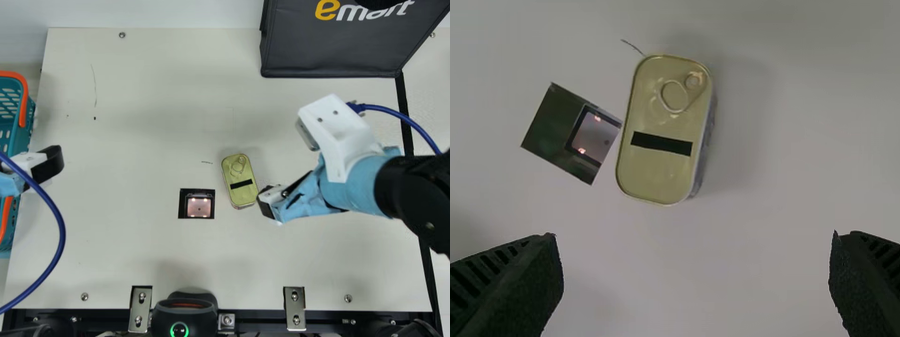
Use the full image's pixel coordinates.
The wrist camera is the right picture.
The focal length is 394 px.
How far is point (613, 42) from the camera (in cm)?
32.0
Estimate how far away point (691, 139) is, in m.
0.27
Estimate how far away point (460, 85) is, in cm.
33.6
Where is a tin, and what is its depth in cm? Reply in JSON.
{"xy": [660, 141], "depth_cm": 27.3}
